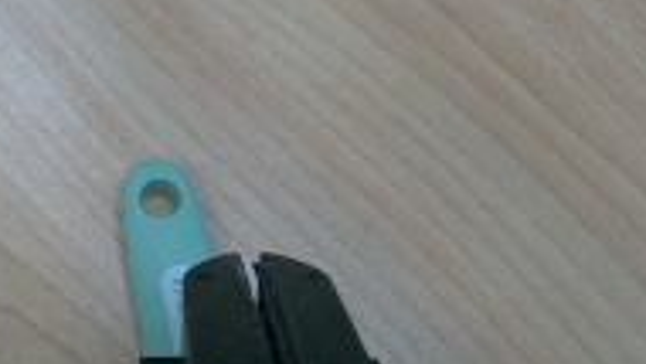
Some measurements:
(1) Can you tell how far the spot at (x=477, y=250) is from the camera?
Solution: The z-distance from the camera to the spot at (x=477, y=250) is 6.3 inches.
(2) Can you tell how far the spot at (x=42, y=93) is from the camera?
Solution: The z-distance from the camera to the spot at (x=42, y=93) is 5.8 inches.
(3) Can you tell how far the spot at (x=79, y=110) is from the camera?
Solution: The z-distance from the camera to the spot at (x=79, y=110) is 5.8 inches.
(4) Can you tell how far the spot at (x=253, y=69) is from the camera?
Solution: The z-distance from the camera to the spot at (x=253, y=69) is 6.3 inches.
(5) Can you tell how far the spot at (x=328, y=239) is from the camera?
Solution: The z-distance from the camera to the spot at (x=328, y=239) is 6.0 inches.
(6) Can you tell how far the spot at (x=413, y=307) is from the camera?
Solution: The z-distance from the camera to the spot at (x=413, y=307) is 6.0 inches.
